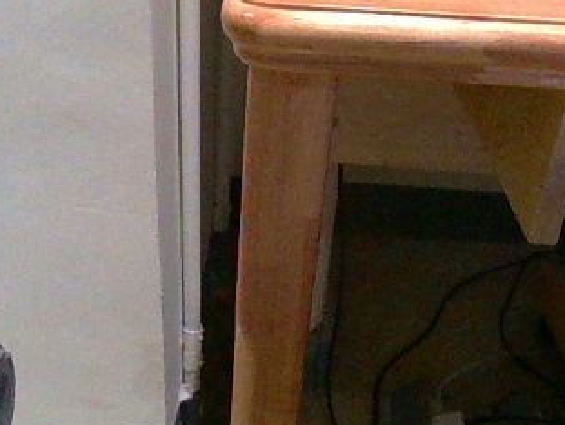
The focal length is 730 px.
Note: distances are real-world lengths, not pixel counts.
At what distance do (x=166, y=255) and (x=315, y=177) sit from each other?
1.443 ft

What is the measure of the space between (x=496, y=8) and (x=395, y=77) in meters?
0.049

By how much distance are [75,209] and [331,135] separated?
1.404ft

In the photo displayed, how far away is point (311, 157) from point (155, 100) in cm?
33.8

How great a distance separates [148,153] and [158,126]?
0.027 metres

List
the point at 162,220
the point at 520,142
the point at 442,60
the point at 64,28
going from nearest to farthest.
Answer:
the point at 442,60 → the point at 520,142 → the point at 64,28 → the point at 162,220

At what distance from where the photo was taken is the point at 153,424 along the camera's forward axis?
84.9 cm

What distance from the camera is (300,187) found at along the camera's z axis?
1.116 ft

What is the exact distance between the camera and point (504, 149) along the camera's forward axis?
0.377 metres

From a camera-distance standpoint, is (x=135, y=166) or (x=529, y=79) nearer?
(x=529, y=79)

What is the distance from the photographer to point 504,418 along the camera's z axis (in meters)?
1.174

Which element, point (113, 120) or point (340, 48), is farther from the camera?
point (113, 120)

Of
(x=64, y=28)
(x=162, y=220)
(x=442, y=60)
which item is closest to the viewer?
(x=442, y=60)

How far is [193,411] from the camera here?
38.82 inches

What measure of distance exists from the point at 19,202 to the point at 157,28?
8.66 inches

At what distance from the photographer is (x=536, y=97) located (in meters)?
0.341

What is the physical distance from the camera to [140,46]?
0.609 meters

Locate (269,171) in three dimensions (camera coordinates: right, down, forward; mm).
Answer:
(-6, -19, 336)

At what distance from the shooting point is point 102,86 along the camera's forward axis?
62.6 cm

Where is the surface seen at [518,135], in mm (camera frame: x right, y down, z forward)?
(114, -37, 360)

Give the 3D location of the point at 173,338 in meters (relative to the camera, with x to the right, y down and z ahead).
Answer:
(-0.129, 0.149, 0.846)

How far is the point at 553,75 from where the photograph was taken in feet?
0.945

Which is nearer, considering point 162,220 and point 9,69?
point 9,69
